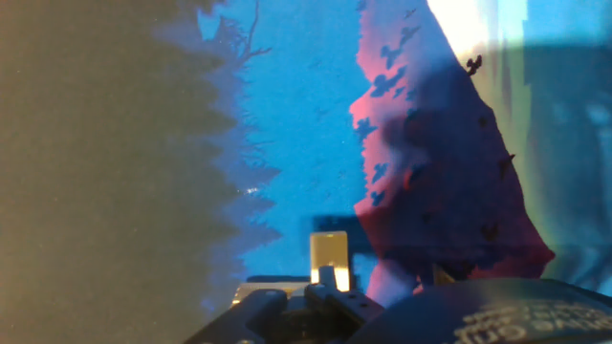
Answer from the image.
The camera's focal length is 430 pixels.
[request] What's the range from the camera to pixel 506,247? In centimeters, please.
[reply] 33.1 cm
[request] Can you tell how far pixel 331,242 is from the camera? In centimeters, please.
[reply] 29.0 cm
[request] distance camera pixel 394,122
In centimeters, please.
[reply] 32.9 cm
